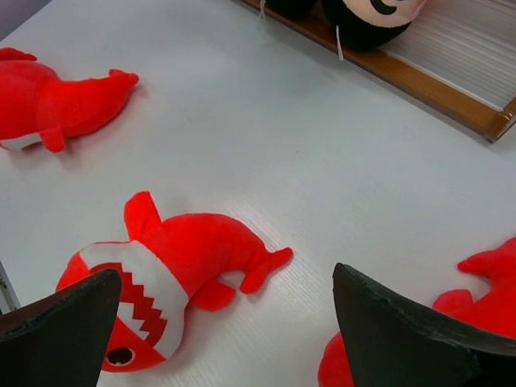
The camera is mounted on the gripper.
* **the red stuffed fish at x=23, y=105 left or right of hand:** left
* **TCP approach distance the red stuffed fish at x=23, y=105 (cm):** 32.8
